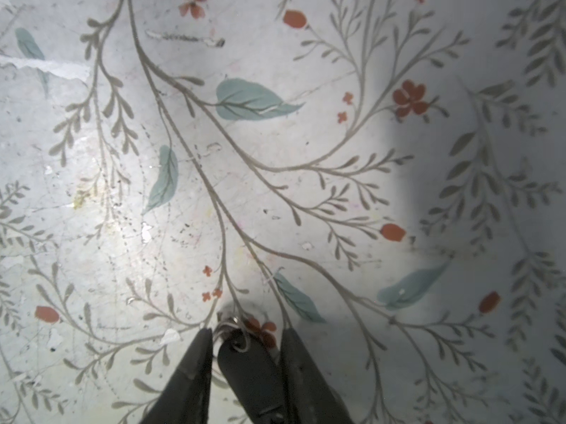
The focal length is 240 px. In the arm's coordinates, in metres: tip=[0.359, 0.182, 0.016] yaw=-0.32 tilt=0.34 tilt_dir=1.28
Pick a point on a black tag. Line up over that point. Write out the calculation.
Black tag: at (248, 370)
Going straight down, the gripper lands at: (245, 329)
Gap right in the picture ≈ 0.002 m
Gap up in the picture ≈ -0.012 m
Picture right, in the arm's axes = (cos(yaw), sin(yaw)) = (cos(-0.32), sin(-0.32)) = (0.949, -0.315)
Picture up, in the arm's axes = (-sin(yaw), cos(yaw)) = (0.315, 0.949)
Move = gap right × picture right + gap up × picture up = 0.002 × (0.949, -0.315) + (-0.012) × (0.315, 0.949) = (-0.002, -0.012) m
New position = tip + move = (0.359, 0.182) + (-0.002, -0.012) = (0.357, 0.170) m
Length of the move = √((-0.002)² + (-0.012)²) = 0.012 m
Lined up before the move (within 0.02 m)? 0.012 < 0.02, so yes
